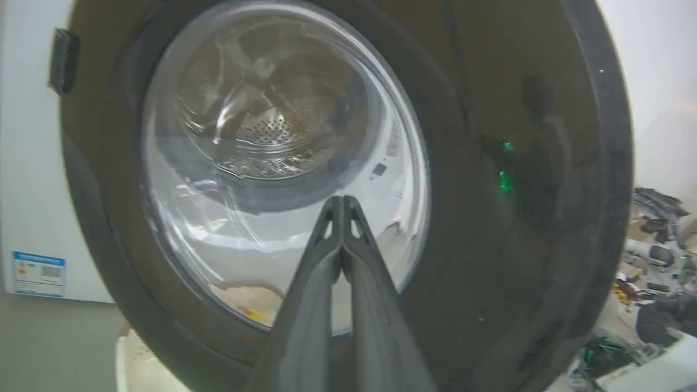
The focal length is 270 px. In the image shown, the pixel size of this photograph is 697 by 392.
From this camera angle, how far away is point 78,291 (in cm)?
45.9

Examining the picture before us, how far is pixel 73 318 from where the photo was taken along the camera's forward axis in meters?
0.459

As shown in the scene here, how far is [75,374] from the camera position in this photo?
405 millimetres

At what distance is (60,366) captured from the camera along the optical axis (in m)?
0.402

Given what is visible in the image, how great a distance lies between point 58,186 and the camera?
34.7 centimetres

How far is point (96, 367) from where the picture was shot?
0.428 m

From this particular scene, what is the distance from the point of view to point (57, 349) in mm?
413

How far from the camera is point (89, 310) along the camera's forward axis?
485 mm
